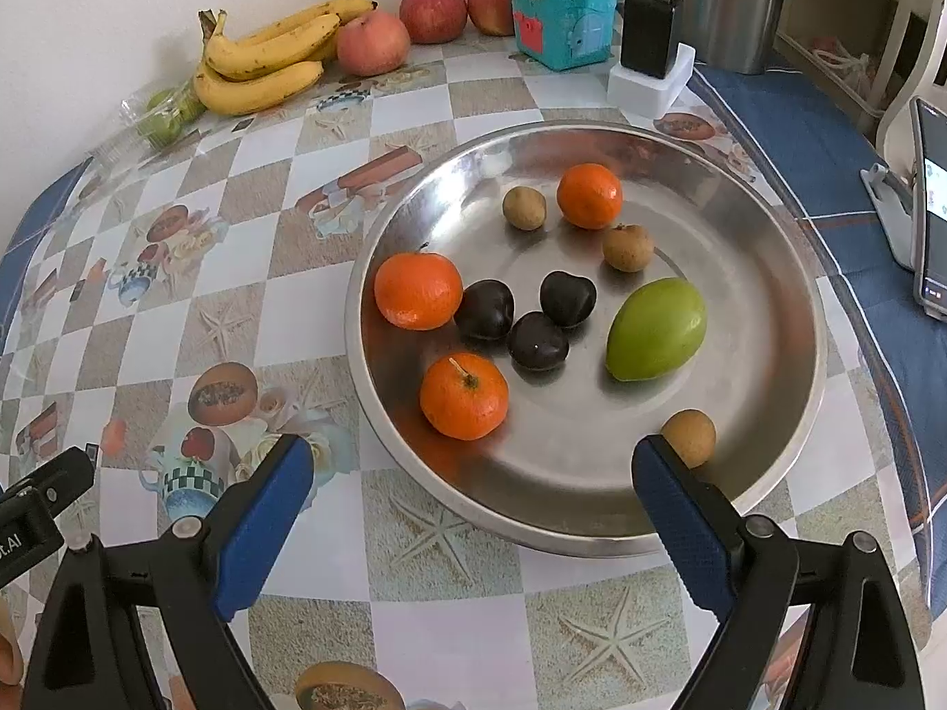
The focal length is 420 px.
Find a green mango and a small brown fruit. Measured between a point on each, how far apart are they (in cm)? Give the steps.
Green mango: at (657, 329), depth ≈ 16.6 cm
Small brown fruit: at (523, 205), depth ≈ 22.4 cm
Offset in the image plane ≈ 8.4 cm
Depth offset = 22.4 − 16.6 = 5.8 cm
Total distance = √(offset in the image plane² + depth offset²) = √(8.4² + 5.8²) = 10.2 cm
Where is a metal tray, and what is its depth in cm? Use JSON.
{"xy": [546, 482], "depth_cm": 17.1}
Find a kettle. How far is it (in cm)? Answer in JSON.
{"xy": [730, 12], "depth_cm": 28.2}
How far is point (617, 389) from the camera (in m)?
0.19
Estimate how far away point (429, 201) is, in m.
0.23
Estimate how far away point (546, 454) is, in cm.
17.8
